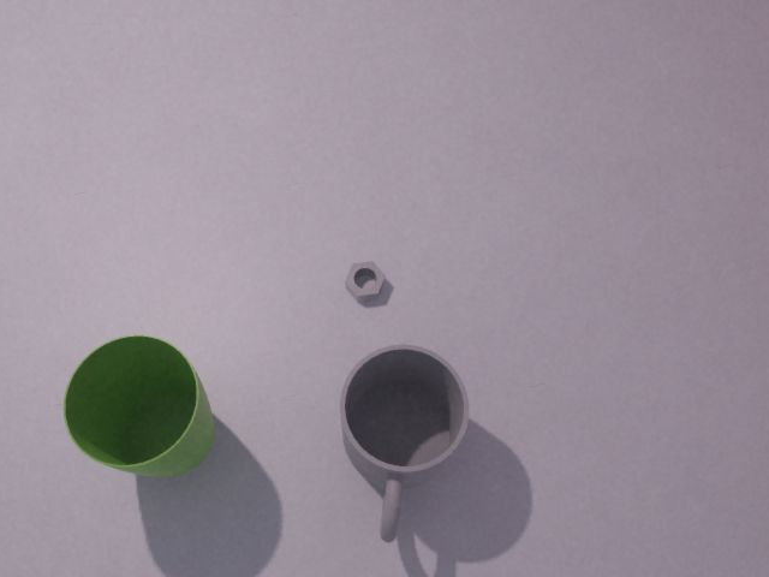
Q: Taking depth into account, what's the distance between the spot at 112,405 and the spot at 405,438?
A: about 19.4 centimeters
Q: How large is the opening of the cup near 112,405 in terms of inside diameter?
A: about 7.3 centimeters
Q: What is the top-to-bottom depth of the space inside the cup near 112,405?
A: about 9.5 centimeters
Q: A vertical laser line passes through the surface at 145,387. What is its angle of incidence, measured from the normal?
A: about 82°
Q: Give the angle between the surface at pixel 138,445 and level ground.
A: about 1°
